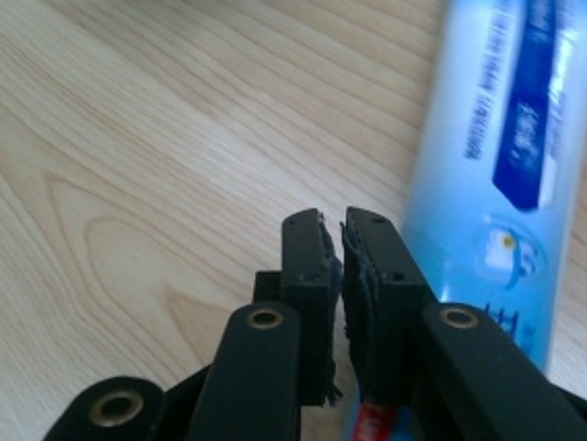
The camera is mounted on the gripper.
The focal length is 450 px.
**Question:** Depth-wise, pixel (229, 21) or pixel (375, 219): which comes first?
Options: pixel (229, 21) | pixel (375, 219)
**Answer:** pixel (375, 219)

**Question:** How far are the blue-and-white toothpaste tube near (518, 128) and pixel (375, 219) from each other?
Options: 2 cm | 3 cm | 5 cm
**Answer:** 5 cm

**Question:** Compare the depth of the blue-and-white toothpaste tube near (518, 128) and pixel (382, 244); which is closer to the camera?
Options: pixel (382, 244) | the blue-and-white toothpaste tube near (518, 128)
**Answer:** pixel (382, 244)

**Question:** what's the real distance pixel (229, 21) to pixel (373, 139)
Options: 30 cm | 9 cm | 13 cm | 20 cm
**Answer:** 9 cm

**Question:** depth from camera for pixel (46, 40)
Options: 20 cm | 9 cm | 30 cm | 14 cm
**Answer:** 20 cm

